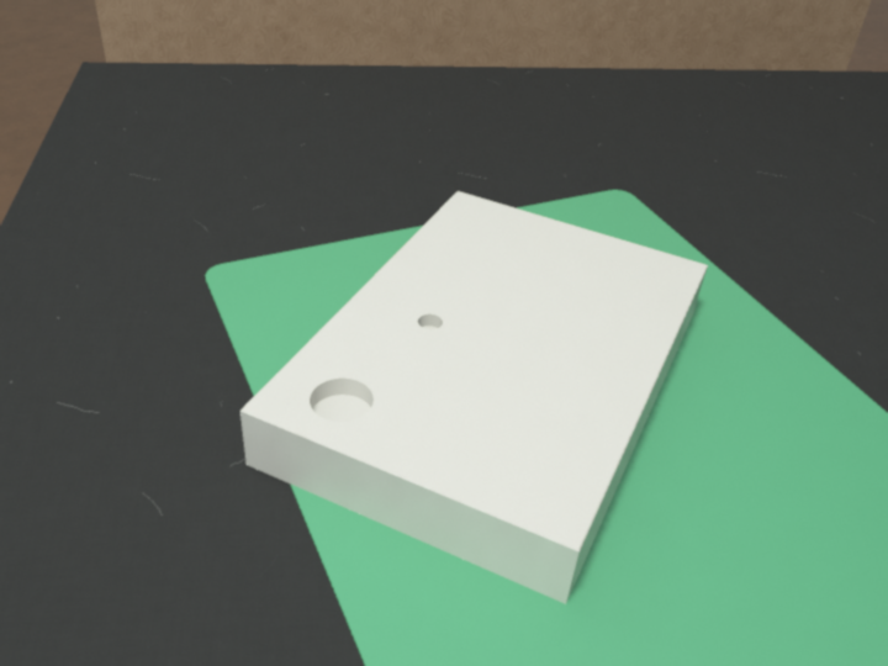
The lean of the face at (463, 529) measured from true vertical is 0°.
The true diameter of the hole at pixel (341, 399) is 0.026 m.
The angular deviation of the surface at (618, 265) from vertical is 90°.
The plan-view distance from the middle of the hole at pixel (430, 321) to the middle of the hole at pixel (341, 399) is 0.065 m.
